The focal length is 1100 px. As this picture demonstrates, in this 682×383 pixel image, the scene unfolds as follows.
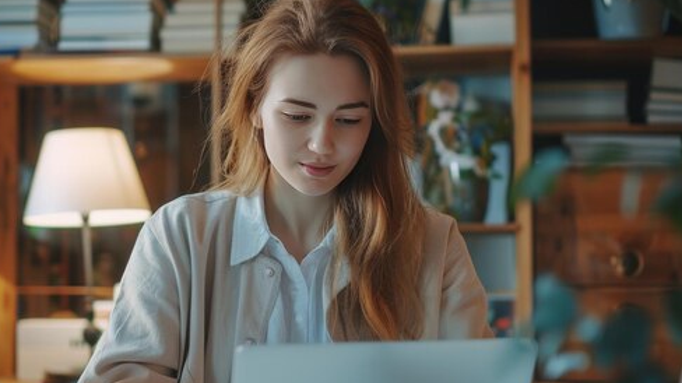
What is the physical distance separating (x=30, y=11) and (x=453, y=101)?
4.14 ft

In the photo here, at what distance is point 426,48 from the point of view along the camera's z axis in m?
3.12

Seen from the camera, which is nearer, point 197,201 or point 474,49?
point 197,201

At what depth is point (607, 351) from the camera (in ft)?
1.38

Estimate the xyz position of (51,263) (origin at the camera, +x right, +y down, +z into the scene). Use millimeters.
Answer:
(-921, 229, 3480)

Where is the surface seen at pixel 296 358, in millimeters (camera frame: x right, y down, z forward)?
(-40, 152, 1002)

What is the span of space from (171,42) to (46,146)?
471mm

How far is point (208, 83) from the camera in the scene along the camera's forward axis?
10.3 feet

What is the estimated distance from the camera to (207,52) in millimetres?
3163

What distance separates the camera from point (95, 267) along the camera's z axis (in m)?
3.47

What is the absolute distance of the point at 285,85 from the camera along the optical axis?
1.57 meters

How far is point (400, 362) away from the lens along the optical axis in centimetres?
102

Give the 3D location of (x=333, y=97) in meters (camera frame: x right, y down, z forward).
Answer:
(-0.01, -0.13, 1.56)

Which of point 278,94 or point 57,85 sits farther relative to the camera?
point 57,85

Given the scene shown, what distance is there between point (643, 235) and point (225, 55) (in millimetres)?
1672

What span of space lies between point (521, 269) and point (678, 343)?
267cm

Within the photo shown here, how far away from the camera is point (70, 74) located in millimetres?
3367

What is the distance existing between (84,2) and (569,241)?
1.56 m

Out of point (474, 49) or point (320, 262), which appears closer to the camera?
point (320, 262)

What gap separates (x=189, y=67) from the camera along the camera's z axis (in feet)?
10.8

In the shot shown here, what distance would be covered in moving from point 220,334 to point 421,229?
34cm
